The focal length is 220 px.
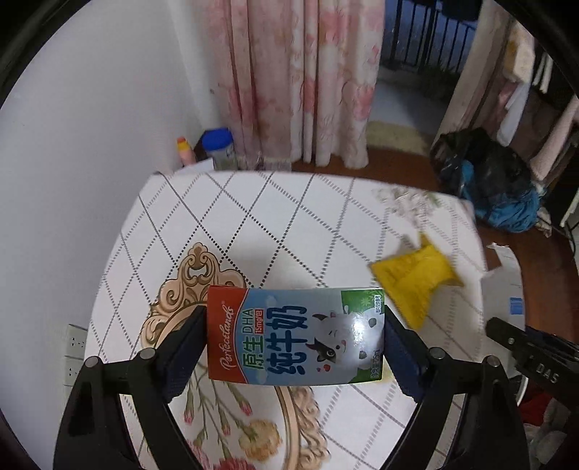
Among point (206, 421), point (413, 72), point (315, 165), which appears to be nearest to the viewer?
point (206, 421)

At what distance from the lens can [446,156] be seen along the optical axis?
832mm

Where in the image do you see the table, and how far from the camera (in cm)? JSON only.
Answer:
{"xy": [252, 217], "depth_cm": 27.4}

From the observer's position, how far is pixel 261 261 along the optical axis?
0.246m

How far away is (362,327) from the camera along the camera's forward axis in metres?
0.092

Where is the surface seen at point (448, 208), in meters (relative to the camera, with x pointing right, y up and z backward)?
(0.239, 0.057, -0.277)

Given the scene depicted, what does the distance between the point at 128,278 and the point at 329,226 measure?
0.894 feet

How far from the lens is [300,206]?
0.919ft

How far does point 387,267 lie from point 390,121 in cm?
135.5

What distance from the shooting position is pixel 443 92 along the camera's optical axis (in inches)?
57.49

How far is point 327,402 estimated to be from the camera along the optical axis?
173 mm

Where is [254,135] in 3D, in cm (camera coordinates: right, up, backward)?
(-14.0, 41.7, -76.4)

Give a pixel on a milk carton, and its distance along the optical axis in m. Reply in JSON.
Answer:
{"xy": [295, 336], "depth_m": 0.092}

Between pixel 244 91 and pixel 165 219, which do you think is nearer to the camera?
pixel 165 219

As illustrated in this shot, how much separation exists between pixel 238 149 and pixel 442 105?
2.004 metres

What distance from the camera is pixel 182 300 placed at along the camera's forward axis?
224 mm

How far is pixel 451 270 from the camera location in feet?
0.618

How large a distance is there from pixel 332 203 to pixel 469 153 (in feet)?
3.075

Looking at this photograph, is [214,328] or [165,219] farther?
[165,219]
